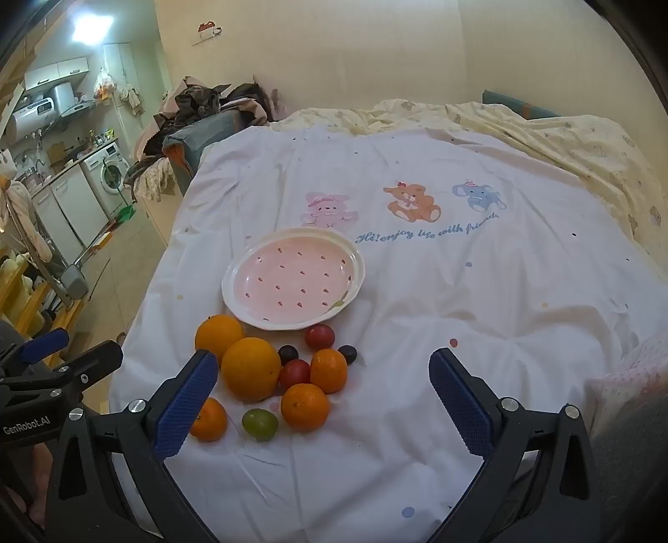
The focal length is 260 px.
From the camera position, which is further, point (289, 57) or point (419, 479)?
point (289, 57)

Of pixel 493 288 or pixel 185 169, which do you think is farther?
pixel 185 169

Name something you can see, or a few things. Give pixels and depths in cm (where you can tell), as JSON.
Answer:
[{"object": "pink plate", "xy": [234, 287], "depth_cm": 34.9}, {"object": "yellow quilt", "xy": [563, 138]}, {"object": "white bed cover", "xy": [459, 313], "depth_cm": 28.4}]

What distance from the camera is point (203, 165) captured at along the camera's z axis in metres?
0.578

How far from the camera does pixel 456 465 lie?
0.520ft

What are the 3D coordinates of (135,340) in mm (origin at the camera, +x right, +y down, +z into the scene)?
(-267, 88, 286)

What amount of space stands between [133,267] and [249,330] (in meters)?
1.555

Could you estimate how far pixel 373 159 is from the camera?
24.95 inches

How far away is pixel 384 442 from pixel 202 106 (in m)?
1.101

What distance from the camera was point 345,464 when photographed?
0.175m

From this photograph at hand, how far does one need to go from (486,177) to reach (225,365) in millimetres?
674

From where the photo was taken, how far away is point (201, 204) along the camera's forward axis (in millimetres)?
541

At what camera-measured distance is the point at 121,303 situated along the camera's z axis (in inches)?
44.32

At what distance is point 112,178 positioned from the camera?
1935mm

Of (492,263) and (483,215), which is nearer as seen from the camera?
(492,263)

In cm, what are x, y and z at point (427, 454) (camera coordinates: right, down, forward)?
(9.1, 15.5, 17.4)

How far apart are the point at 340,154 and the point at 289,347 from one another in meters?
0.597

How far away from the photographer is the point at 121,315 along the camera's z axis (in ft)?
3.468
